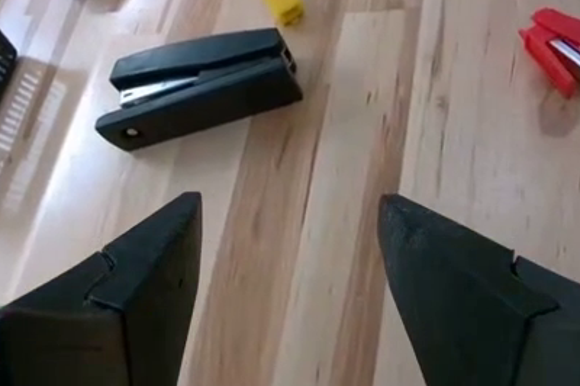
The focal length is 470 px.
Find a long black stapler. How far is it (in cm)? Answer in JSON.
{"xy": [202, 90], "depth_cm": 26.1}
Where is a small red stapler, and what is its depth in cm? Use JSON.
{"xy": [573, 48], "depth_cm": 20.9}
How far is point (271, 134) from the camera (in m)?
0.269
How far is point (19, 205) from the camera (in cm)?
32.6
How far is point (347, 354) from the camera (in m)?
0.208
